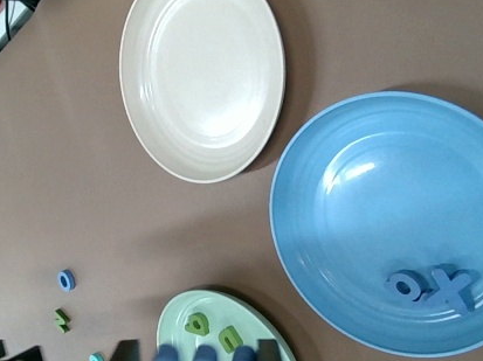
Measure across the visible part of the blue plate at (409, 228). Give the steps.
Physical size ≈ 19.4 cm
Edge pixels: (409, 94), (409, 355)
Apparent size = 355 - 94 = 261 px
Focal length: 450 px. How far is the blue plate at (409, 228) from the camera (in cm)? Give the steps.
Distance from the camera = focal length · physical size / apparent size = 450 · 19.4 / 261 = 33.4 cm
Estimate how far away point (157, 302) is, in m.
0.562
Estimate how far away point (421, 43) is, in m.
0.308
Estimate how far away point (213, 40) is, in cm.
40.9
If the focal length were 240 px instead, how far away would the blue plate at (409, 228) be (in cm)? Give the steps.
Distance from the camera = focal length · physical size / apparent size = 240 · 19.4 / 261 = 17.8 cm
